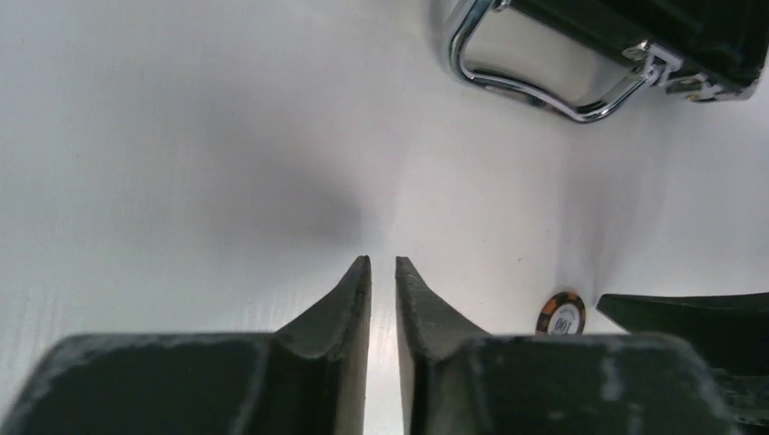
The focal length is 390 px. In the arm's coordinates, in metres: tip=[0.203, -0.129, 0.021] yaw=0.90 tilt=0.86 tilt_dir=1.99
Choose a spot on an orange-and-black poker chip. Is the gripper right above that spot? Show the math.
Orange-and-black poker chip: pixel (561, 314)
Spot straight below the gripper: (364, 255)
Error right in the picture ≈ 0.126 m
Error up in the picture ≈ -0.051 m
Picture right, in the arm's axes = (cos(yaw), sin(yaw)) = (cos(0.90), sin(0.90)) = (0.622, 0.783)
Picture up, in the arm's axes = (-sin(yaw), cos(yaw)) = (-0.783, 0.622)
Move = error right × picture right + error up × picture up = 0.126 × (0.622, 0.783) + (-0.051) × (-0.783, 0.622) = (0.118, 0.067) m
New position = tip + move = (0.203, -0.129) + (0.118, 0.067) = (0.321, -0.062) m
Distance to move = √(0.118² + 0.067²) = 0.136 m
Lined up (within 0.02 m)? 0.136 ≥ 0.02, so no
